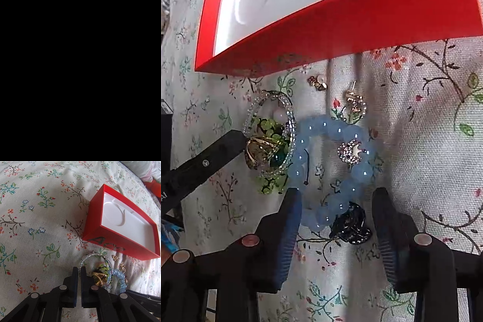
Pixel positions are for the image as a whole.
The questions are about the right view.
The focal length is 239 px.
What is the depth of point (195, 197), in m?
0.249
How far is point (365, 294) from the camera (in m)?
0.120
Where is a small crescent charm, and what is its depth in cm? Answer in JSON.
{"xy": [351, 150], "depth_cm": 13.6}
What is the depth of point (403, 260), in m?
0.072
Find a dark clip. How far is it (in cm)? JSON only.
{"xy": [351, 224], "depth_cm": 12.5}
